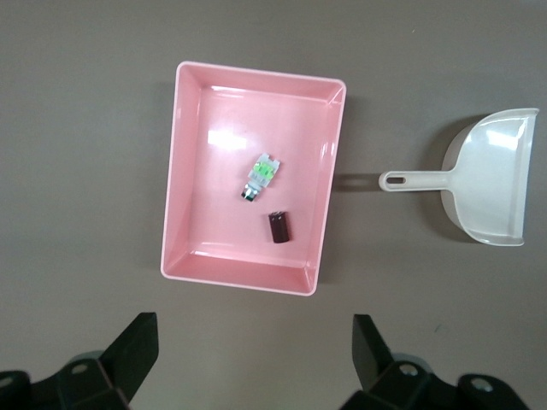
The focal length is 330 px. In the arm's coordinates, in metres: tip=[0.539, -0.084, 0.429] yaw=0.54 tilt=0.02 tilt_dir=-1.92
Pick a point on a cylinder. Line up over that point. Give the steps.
Cylinder: pixel (279, 226)
Where the gripper would land: (275, 220)
Offset right in the picture ≈ 0.007 m
Offset up in the picture ≈ -0.012 m
Picture right, in the arm's axes = (cos(yaw), sin(yaw)) = (cos(0.54), sin(0.54)) = (0.858, 0.514)
Picture up, in the arm's axes = (-sin(yaw), cos(yaw)) = (-0.514, 0.858)
Move = offset right × picture right + offset up × picture up = 0.007 × (0.858, 0.514) + (-0.012) × (-0.514, 0.858) = (0.012, -0.007) m
Goal = tip + move = (0.539, -0.084) + (0.012, -0.007) = (0.551, -0.091) m
Distance to move = √(0.012² + (-0.007)²) = 0.014 m
Lined up to begin with (within 0.02 m)? 0.014 < 0.02, so yes
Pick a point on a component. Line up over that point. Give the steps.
Component: pixel (259, 178)
Where the gripper would land: (275, 220)
Offset right in the picture ≈ -0.024 m
Offset up in the picture ≈ 0.073 m
Picture right, in the arm's axes = (cos(yaw), sin(yaw)) = (cos(0.54), sin(0.54)) = (0.858, 0.514)
Picture up, in the arm's axes = (-sin(yaw), cos(yaw)) = (-0.514, 0.858)
Move = offset right × picture right + offset up × picture up = -0.024 × (0.858, 0.514) + 0.073 × (-0.514, 0.858) = (-0.058, 0.050) m
Goal = tip + move = (0.539, -0.084) + (-0.058, 0.050) = (0.481, -0.034) m
Distance to move = √((-0.058)² + 0.050²) = 0.077 m
Lined up to begin with (within 0.02 m)? 0.077 ≥ 0.02, so no
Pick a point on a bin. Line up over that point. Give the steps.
Bin: pixel (220, 231)
Where the gripper would land: (275, 220)
Offset right in the picture ≈ -0.099 m
Offset up in the picture ≈ -0.023 m
Picture right, in the arm's axes = (cos(yaw), sin(yaw)) = (cos(0.54), sin(0.54)) = (0.858, 0.514)
Picture up, in the arm's axes = (-sin(yaw), cos(yaw)) = (-0.514, 0.858)
Move = offset right × picture right + offset up × picture up = -0.099 × (0.858, 0.514) + (-0.023) × (-0.514, 0.858) = (-0.073, -0.071) m
Goal = tip + move = (0.539, -0.084) + (-0.073, -0.071) = (0.466, -0.155) m
Distance to move = √((-0.073)² + (-0.071)²) = 0.102 m
Lined up to begin with (within 0.02 m)? 0.102 ≥ 0.02, so no
